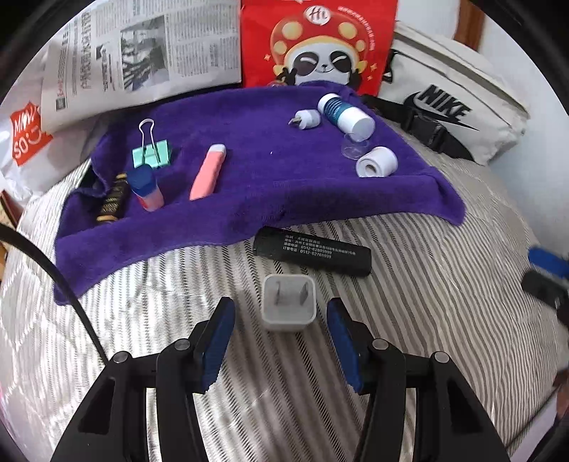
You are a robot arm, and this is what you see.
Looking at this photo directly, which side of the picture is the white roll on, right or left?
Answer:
Right
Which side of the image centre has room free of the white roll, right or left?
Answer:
Left
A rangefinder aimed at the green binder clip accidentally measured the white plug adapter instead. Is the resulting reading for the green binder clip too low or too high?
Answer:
Too low
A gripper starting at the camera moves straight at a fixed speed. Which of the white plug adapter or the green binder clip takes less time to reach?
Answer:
The white plug adapter
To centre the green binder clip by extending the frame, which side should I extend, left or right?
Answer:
Left
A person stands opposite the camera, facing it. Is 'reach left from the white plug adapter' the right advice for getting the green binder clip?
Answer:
No
